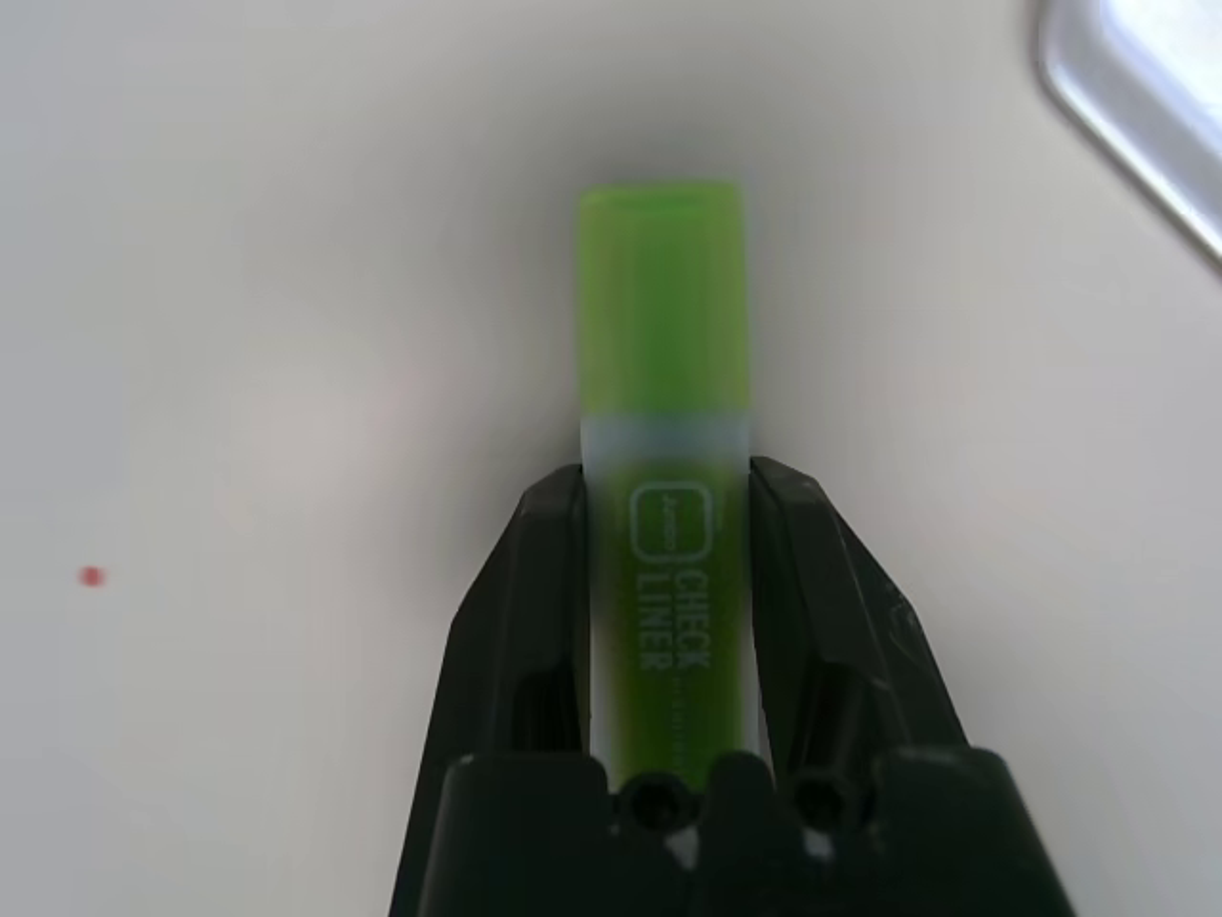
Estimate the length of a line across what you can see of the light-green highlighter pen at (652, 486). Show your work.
Physical span ≈ 2.3 cm
Edges: (589, 488), (747, 484)
Apparent span = √((747 - 589)² + (488 - 484)²) = 158 px
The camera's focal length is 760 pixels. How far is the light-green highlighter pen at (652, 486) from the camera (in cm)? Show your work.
Distance = focal length × physical span / apparent span = 760 × 2.3 / 158 = 11.1 cm
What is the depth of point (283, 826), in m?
0.150
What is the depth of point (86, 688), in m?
0.154
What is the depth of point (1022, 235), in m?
0.126
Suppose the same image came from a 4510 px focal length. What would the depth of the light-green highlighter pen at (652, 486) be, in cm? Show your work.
Distance = focal length × physical span / apparent span = 4510 × 2.3 / 158 = 65.7 cm
